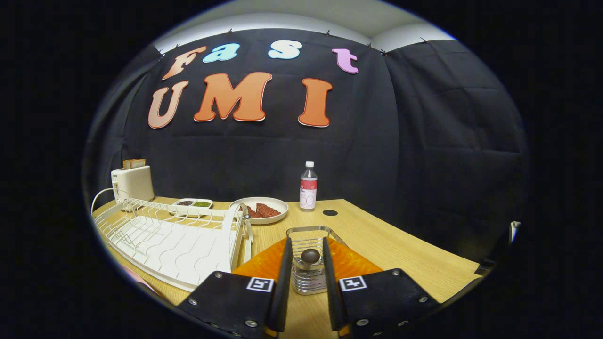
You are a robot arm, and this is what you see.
the orange plate @ (351, 263) camera distance	4 inches.
depth to the bottle @ (308, 186)	20 inches.
the spot at pixel (267, 174) depth	25 inches.
measured depth of the worktop @ (400, 245)	11 inches.
distance the worktop @ (400, 245) to the orange plate @ (351, 263)	11 inches.
the spot at pixel (201, 266)/the spot at pixel (324, 147) closer to camera	The spot at pixel (201, 266).
distant one of the spot at pixel (392, 238), the spot at pixel (299, 77)	The spot at pixel (299, 77).
the spot at pixel (316, 98) camera range	25 inches.
